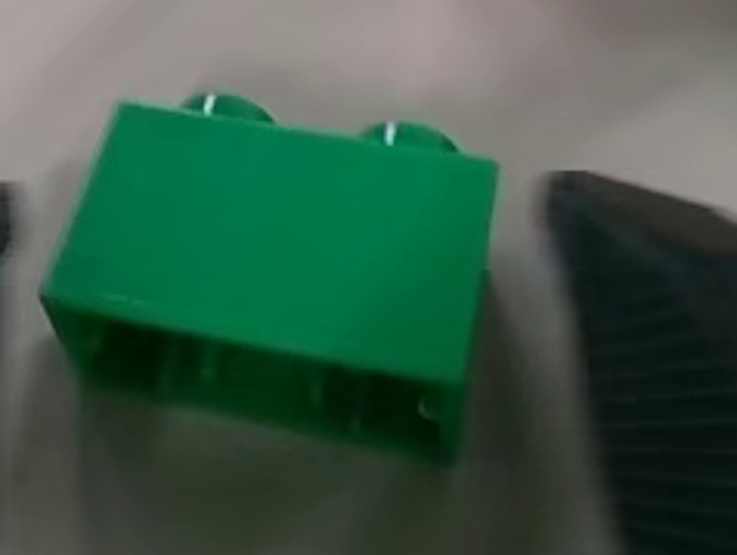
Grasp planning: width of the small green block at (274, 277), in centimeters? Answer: I'd say 3.1 centimeters.
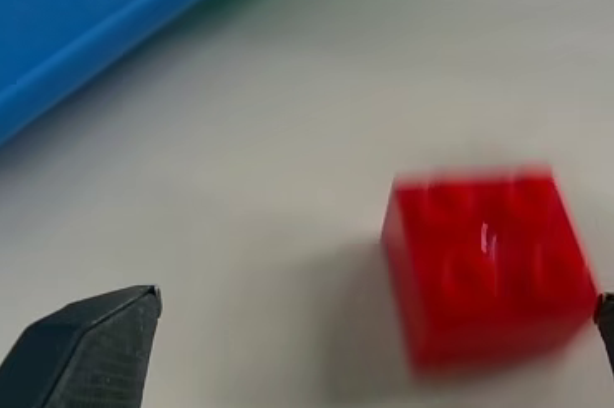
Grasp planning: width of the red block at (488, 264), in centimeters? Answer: I'd say 3.6 centimeters.
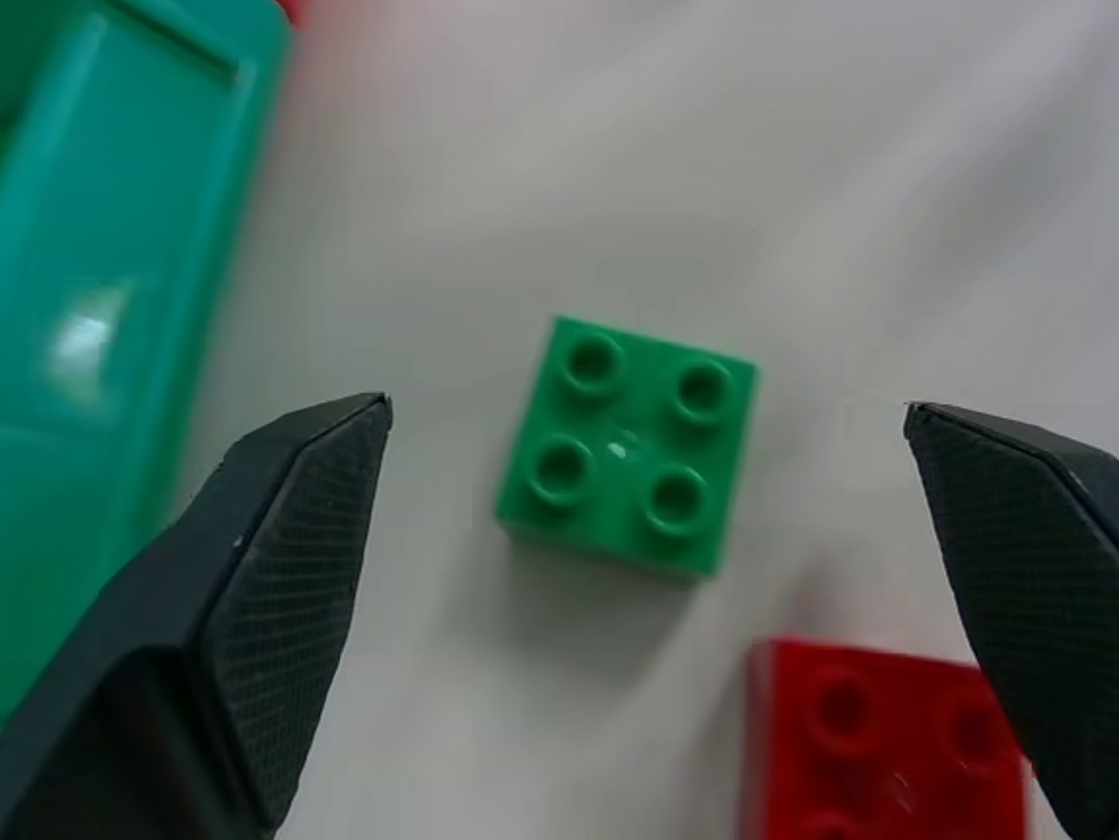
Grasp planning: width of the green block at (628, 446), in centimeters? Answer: I'd say 3.2 centimeters.
